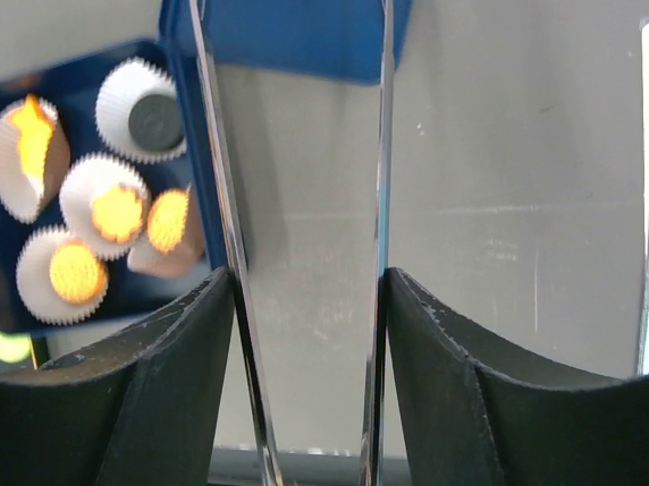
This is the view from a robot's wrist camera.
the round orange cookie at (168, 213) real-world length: 4.7cm
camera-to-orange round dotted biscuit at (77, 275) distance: 34.8cm
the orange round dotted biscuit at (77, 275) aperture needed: 4.9cm
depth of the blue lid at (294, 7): 32.7cm
